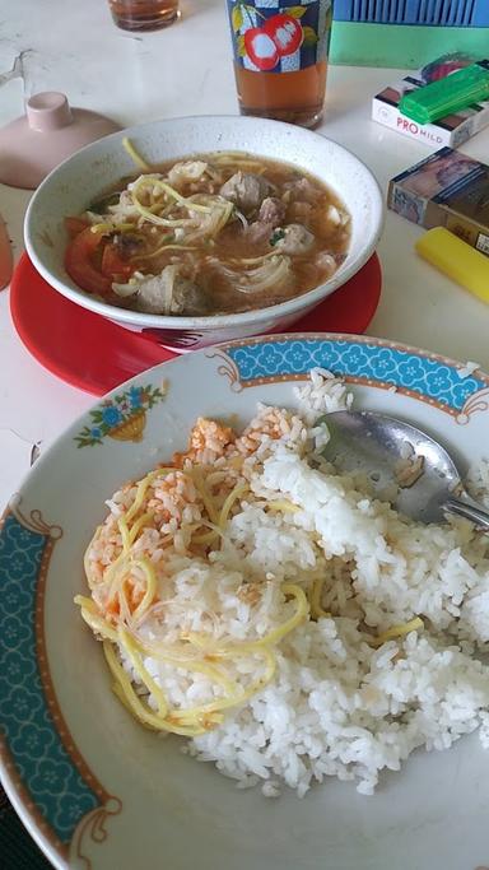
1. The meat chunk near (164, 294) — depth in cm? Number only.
55.1
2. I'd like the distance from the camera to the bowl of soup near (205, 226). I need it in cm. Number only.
60.8
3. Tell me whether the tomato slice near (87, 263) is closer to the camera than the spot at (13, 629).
nope
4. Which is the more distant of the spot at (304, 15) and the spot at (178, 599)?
spot at (304, 15)
